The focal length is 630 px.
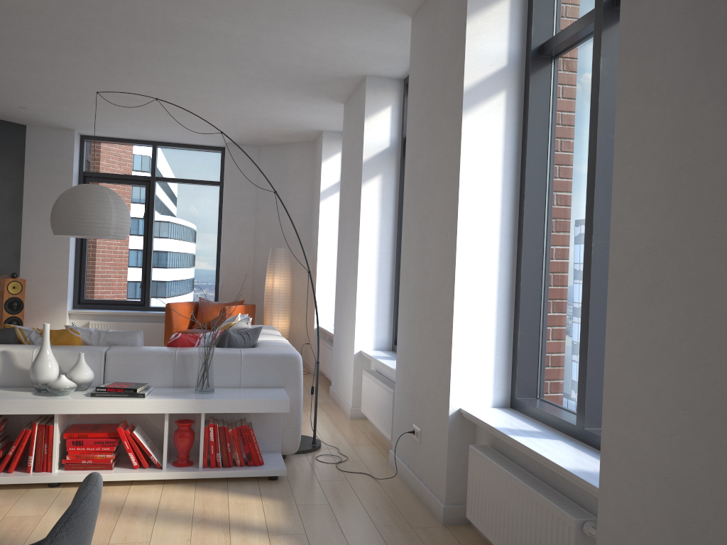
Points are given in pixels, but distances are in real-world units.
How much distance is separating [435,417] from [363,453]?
1203mm

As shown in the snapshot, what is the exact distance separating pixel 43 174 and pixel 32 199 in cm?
36

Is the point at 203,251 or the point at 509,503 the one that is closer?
the point at 509,503

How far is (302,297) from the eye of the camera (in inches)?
331

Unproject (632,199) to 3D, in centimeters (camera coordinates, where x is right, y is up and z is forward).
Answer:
(80, 22, 188)

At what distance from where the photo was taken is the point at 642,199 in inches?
72.2

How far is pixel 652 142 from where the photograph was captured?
5.92ft

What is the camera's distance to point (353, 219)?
18.9ft

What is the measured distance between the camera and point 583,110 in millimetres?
2990

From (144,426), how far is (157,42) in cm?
294

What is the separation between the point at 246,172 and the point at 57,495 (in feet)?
19.8

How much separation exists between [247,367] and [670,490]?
287cm

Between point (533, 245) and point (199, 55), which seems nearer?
point (533, 245)

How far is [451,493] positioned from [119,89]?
513cm

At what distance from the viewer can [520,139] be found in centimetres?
332

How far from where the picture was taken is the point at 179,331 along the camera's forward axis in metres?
7.77

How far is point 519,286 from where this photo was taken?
10.8 feet

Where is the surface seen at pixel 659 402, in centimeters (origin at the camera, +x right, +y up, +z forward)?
(81, -36, 173)

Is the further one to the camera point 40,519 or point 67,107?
point 67,107

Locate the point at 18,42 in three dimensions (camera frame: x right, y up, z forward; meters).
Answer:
(-2.77, 1.85, 5.06)

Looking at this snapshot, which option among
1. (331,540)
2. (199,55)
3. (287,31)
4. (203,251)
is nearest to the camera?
(331,540)

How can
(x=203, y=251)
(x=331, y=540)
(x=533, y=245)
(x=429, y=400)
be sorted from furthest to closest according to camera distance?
(x=203, y=251), (x=429, y=400), (x=533, y=245), (x=331, y=540)

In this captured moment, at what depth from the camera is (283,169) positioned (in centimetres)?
863
